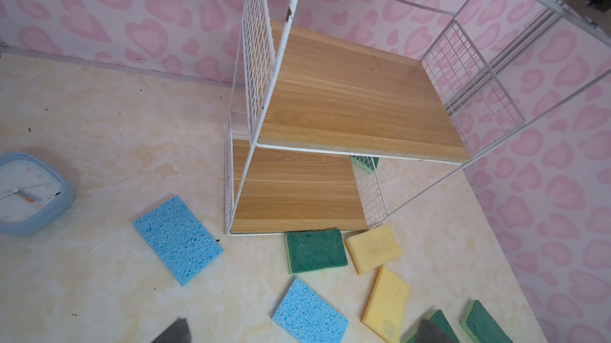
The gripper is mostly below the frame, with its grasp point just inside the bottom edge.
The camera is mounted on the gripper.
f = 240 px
How far off are the gripper fingertips from the blue sponge located at x=170, y=228? In cm, please. Number only. -> 35.3
how much further forward from the jaw tips to the small light-blue clock located at x=20, y=195
In cm, please. Number only. -> 22.0
Does the yellow sponge located at x=384, y=313 lie on the left-hand or right-hand side of the gripper? -> right
gripper has to go right for the small light-blue clock located at x=20, y=195? -> Nope
With 48cm more along my pointing direction, would I still be short of the yellow sponge located at x=384, y=313? -> Nope
